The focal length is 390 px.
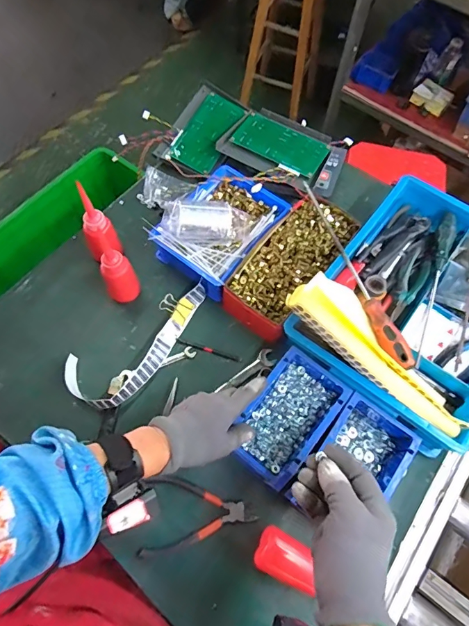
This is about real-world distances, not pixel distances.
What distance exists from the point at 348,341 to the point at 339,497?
0.19 metres

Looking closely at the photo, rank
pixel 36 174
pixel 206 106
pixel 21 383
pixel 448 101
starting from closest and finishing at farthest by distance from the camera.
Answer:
1. pixel 21 383
2. pixel 206 106
3. pixel 448 101
4. pixel 36 174

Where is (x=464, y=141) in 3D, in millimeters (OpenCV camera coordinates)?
(796, -594, 1350)

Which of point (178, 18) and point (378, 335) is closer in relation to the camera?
point (378, 335)

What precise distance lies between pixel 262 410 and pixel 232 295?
0.18 m

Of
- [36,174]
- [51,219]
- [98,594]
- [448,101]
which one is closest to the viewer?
[98,594]

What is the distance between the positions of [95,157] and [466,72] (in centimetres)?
137.2

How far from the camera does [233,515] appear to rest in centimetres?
51.4

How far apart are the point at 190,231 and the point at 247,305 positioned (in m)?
0.14

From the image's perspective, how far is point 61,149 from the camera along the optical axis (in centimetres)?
177.5

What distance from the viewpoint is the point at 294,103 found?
1.75 m

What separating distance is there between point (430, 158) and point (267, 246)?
0.83 m

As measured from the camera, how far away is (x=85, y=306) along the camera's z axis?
2.095ft

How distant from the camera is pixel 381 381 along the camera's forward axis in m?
0.51

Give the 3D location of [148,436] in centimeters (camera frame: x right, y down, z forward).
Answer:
(-9.4, 13.6, 43.3)

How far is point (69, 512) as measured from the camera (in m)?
0.33

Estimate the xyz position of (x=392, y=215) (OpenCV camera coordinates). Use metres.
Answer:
(0.267, -0.165, 0.662)

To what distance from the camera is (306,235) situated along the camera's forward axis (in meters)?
0.65

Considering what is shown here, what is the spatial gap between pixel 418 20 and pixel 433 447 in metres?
1.69

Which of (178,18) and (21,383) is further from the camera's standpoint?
(178,18)

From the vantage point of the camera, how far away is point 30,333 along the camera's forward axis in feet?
2.02

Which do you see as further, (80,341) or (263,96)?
(263,96)

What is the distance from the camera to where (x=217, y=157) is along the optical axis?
75.7 centimetres
